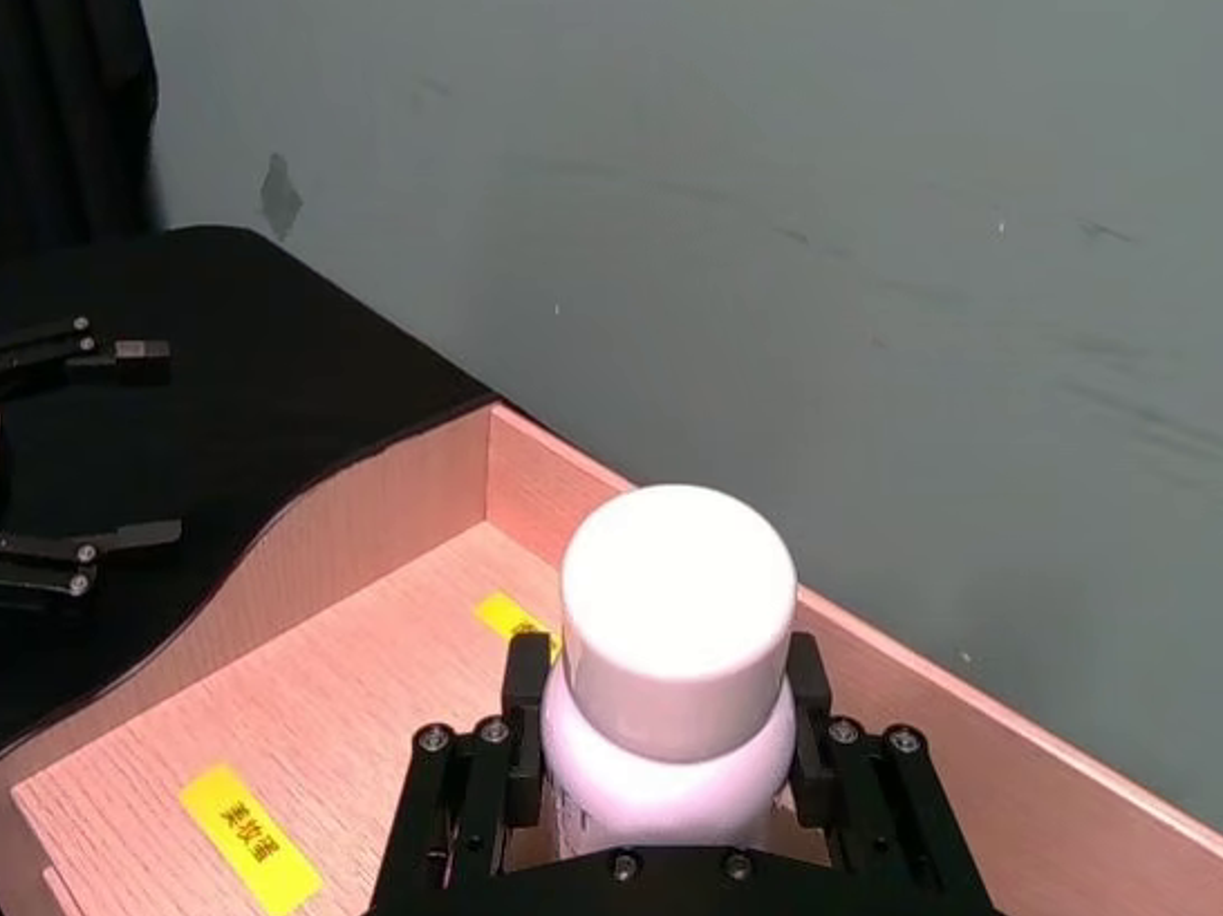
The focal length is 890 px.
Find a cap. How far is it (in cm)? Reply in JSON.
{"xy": [679, 578], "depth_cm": 12.3}
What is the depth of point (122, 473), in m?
0.482
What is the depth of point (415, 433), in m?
0.304
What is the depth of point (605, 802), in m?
0.126
